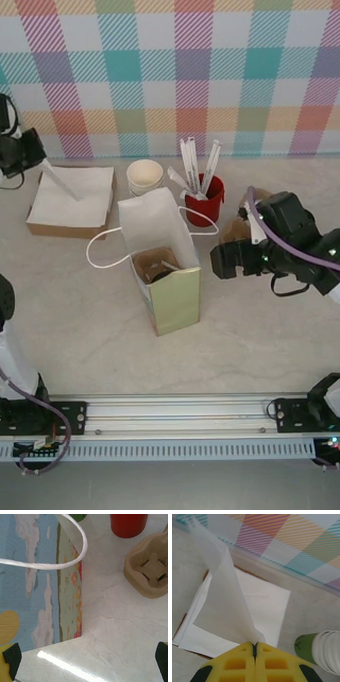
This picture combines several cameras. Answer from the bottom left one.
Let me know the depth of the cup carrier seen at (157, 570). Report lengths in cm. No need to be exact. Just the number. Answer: 28
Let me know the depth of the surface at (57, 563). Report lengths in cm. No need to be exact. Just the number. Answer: 23
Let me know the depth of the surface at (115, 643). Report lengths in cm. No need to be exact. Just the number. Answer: 32
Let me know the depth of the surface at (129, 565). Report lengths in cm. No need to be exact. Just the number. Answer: 26
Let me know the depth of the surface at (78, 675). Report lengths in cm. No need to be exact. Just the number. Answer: 33
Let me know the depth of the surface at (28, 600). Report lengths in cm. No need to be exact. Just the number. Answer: 15
